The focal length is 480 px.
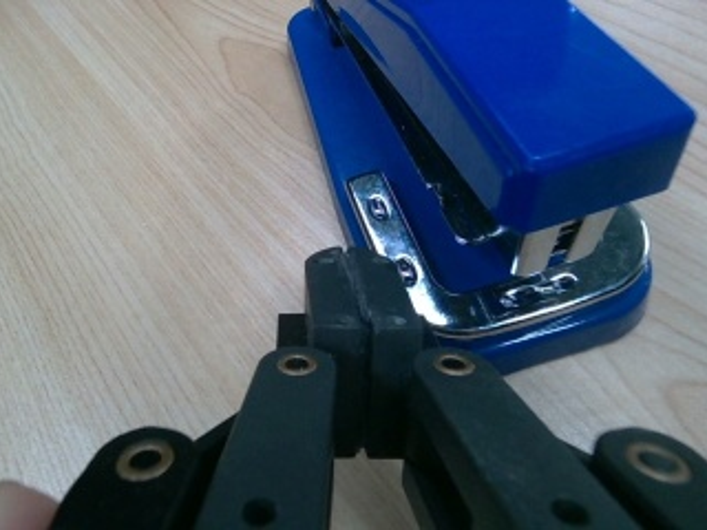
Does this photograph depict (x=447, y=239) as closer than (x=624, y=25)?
Yes

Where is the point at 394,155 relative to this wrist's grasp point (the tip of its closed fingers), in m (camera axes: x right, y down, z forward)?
(0.012, -0.034, 0.010)

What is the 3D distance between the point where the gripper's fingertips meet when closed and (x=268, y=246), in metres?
0.03

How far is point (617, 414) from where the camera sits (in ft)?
0.32

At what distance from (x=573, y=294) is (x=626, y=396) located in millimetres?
24

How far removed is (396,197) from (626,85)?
5.3 cm

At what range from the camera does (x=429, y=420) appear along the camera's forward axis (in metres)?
0.07

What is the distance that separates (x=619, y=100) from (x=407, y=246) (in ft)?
0.13

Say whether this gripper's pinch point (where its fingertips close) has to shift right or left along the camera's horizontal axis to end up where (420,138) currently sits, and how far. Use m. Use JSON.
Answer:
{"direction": "right", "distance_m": 0.017}

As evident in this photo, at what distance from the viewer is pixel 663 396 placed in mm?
99

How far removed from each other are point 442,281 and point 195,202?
78mm

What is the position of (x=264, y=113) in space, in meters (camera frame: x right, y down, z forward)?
(-0.029, -0.049, 0.154)

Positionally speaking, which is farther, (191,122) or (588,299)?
(191,122)

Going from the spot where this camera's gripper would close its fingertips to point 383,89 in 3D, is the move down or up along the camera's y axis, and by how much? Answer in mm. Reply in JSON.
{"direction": "up", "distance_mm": 53}

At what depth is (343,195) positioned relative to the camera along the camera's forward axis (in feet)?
0.40

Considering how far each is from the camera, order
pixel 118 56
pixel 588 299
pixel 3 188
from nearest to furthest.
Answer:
pixel 588 299, pixel 3 188, pixel 118 56

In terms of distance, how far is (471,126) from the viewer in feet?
0.21

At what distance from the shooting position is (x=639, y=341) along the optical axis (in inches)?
4.14

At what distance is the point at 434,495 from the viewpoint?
0.07m

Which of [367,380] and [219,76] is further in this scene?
[219,76]

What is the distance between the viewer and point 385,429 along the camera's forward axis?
0.08 meters

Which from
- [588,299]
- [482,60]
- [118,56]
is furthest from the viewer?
[118,56]

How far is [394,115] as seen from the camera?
0.12m

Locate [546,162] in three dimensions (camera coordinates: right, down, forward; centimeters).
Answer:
(2.5, -1.4, 6.6)

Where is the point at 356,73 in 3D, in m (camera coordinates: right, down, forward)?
(0.001, -0.056, 0.142)

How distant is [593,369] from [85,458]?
0.364ft

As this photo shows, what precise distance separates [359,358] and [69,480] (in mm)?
75
